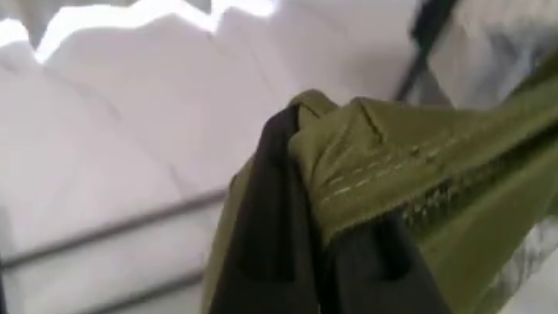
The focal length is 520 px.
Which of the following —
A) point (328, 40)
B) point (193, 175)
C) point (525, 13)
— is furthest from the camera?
point (328, 40)

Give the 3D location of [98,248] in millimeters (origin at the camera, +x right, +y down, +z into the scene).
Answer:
(-346, 175, 980)

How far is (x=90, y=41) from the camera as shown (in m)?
1.262

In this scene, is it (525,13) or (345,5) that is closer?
(525,13)

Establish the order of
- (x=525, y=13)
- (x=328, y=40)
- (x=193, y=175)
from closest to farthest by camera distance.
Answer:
(x=525, y=13) → (x=193, y=175) → (x=328, y=40)

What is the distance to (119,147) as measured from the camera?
110.7 cm

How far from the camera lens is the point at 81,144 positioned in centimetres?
110.0

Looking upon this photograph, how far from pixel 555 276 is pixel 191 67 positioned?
925 mm

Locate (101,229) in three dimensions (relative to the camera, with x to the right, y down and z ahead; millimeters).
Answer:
(-347, 142, 1001)

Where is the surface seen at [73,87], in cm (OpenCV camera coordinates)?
(-48.1, -16.3, 117.9)

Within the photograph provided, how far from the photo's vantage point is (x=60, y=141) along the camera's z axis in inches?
43.25

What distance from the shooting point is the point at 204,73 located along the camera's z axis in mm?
1252

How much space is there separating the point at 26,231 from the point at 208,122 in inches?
17.39

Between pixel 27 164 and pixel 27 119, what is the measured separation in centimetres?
12.1

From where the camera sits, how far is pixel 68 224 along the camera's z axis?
3.278ft

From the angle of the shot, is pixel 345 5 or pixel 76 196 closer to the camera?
pixel 76 196

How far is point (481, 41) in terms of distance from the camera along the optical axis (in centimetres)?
74.0

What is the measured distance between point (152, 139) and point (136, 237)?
0.234m

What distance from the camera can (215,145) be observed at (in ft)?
3.739

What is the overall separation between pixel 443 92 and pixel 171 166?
0.573 metres

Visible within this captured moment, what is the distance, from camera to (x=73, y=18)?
127.4 centimetres

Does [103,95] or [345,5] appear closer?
[103,95]

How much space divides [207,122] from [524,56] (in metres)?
0.708
